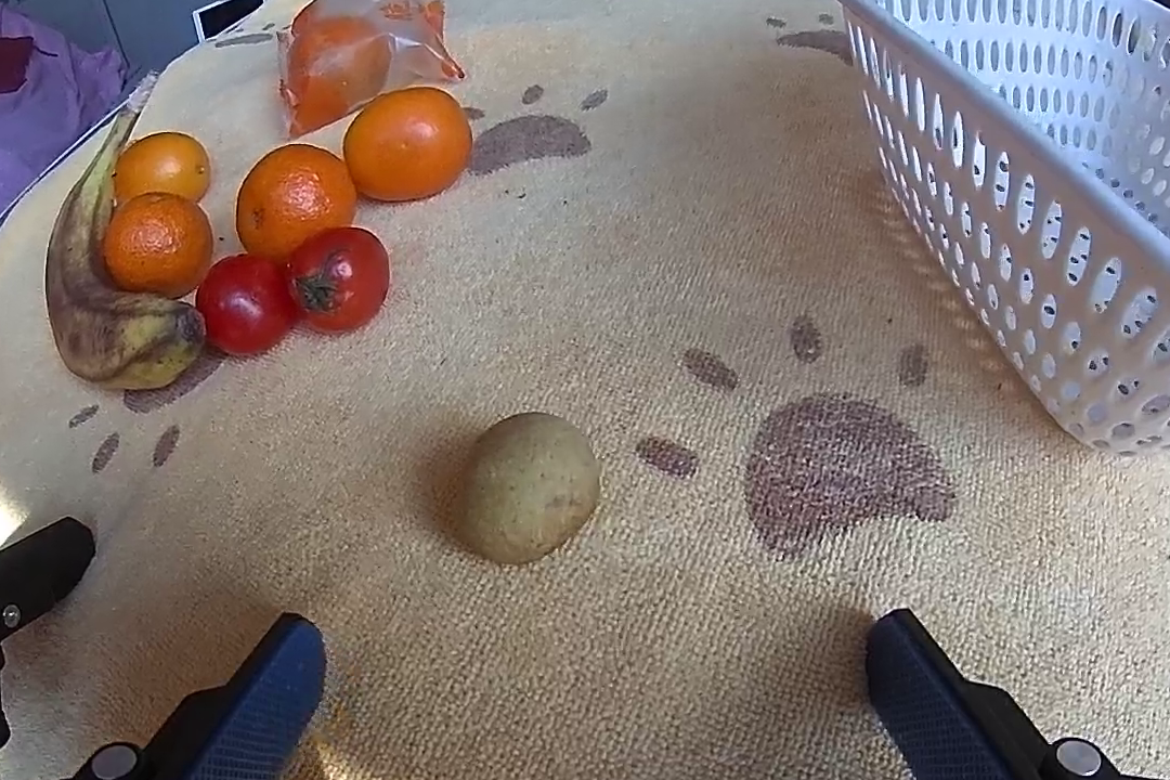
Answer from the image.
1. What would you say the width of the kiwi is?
1.0 inches
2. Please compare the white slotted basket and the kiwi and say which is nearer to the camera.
the kiwi
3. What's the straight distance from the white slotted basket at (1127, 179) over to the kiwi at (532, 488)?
9.4 inches
